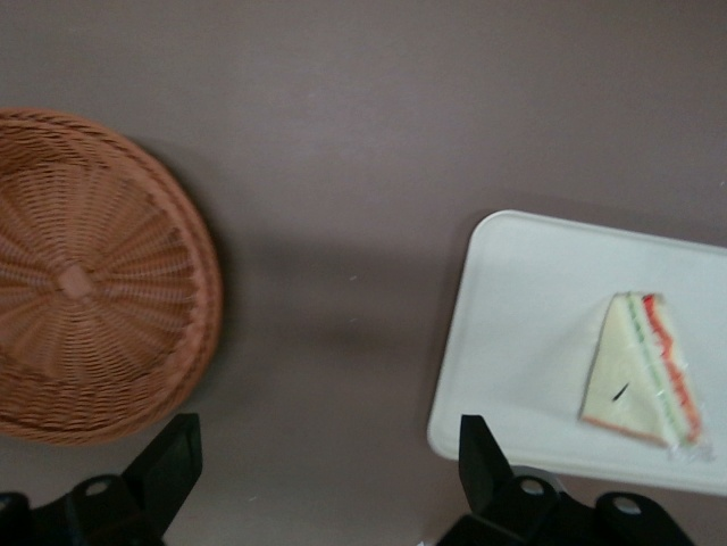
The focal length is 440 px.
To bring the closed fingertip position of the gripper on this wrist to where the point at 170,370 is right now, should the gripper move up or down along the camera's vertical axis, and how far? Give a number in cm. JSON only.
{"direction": "down", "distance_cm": 3.4}

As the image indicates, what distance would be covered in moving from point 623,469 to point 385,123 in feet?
1.48

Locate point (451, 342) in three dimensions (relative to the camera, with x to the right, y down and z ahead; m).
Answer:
(0.085, 0.064, 0.444)

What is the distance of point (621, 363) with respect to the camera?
0.42 metres

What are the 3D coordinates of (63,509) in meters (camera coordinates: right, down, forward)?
(-0.068, 0.052, 0.099)

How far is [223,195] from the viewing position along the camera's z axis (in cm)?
40.8

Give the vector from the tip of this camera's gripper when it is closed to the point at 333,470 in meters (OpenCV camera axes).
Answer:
(-0.024, 0.156, 0.314)

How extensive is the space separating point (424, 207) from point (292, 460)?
0.986ft

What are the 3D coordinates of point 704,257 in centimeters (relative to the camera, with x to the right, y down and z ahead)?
(33.5, -2.1, 43.4)

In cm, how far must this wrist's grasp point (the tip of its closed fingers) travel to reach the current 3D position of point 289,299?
27.9

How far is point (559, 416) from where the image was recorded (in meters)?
0.47

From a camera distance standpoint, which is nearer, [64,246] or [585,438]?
[64,246]

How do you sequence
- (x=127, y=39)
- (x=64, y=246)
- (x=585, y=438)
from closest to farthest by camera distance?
(x=127, y=39) → (x=64, y=246) → (x=585, y=438)

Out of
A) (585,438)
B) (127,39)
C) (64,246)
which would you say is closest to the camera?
(127,39)

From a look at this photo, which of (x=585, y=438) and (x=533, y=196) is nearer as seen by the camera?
(x=533, y=196)

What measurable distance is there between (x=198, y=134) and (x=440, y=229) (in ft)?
0.78

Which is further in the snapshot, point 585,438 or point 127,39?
point 585,438

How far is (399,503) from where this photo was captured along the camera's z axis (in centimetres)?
49.0

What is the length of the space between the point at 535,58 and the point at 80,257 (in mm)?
453

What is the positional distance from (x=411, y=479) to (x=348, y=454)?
77 mm

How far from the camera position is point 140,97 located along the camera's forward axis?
1.271ft

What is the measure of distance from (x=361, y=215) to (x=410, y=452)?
0.26 metres

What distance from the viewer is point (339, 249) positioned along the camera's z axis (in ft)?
1.39

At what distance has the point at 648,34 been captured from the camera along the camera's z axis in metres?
0.39

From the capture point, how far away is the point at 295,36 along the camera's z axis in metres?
0.38

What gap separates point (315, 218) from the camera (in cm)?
41.6

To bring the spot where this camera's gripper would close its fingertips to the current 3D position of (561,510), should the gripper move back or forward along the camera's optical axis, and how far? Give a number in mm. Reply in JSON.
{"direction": "back", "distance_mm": 64}
